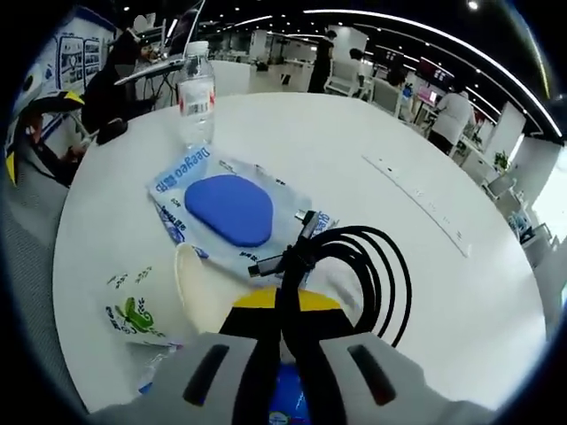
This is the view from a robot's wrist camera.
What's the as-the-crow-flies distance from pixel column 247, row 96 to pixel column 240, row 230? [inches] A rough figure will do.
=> approx 21 inches
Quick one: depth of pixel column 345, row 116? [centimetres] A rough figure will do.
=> Pixel column 345, row 116 sits about 53 centimetres away.
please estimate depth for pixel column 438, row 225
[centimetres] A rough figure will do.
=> 25 centimetres from the camera.
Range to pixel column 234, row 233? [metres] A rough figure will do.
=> Close to 0.17 metres.
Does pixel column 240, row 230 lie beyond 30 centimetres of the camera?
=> no
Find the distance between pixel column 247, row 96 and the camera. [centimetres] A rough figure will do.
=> Maybe 53 centimetres.
